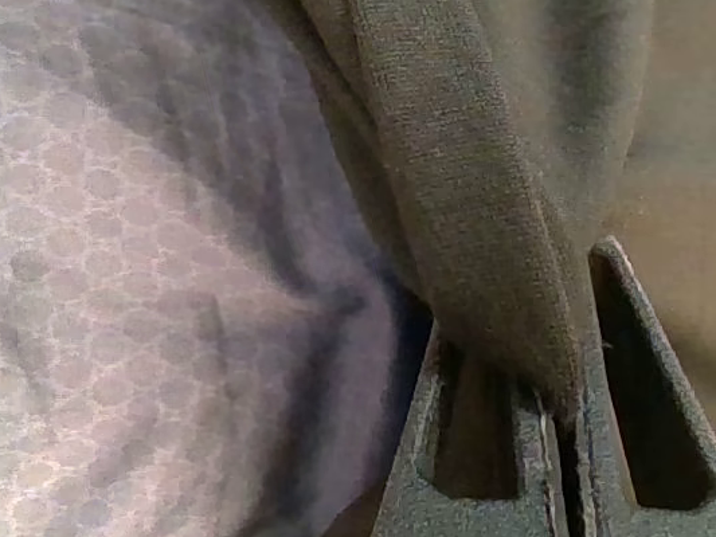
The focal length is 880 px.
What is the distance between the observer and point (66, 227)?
0.164 m

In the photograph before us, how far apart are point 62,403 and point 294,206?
0.058 metres

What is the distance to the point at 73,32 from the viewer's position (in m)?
0.158

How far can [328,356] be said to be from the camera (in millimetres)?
196

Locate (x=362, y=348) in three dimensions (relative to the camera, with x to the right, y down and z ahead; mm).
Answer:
(1, 18, 198)

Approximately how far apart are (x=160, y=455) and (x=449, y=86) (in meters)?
0.113

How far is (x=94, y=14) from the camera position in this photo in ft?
0.521

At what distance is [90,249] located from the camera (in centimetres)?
16.7

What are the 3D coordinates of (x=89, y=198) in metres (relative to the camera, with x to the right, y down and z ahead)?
(-0.048, -0.013, 0.165)

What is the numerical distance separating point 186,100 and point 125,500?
3.26 inches

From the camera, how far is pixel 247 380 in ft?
0.622

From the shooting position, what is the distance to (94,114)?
162 millimetres

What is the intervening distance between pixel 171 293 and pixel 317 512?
0.219ft

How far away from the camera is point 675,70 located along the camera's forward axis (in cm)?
19.5

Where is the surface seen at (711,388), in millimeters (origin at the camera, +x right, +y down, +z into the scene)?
(100, 34, 237)

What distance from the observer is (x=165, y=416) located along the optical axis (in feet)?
0.604
